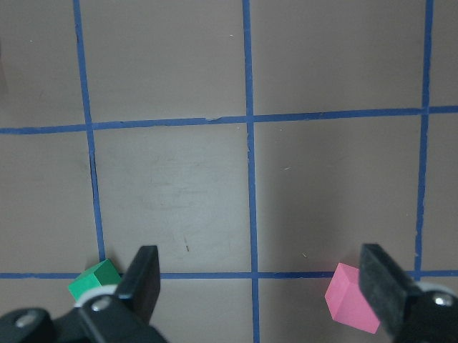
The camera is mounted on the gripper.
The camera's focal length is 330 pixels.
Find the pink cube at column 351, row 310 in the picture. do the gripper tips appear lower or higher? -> Higher.
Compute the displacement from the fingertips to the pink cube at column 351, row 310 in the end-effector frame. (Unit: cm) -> 13.8 cm right, then 20.4 cm down, then 25.3 cm forward.
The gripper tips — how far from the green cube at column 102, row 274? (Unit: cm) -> Approximately 41.6 cm.
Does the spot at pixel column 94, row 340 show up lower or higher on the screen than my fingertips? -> Lower.
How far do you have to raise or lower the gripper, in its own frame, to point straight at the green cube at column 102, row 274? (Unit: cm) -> 18.5 cm down.
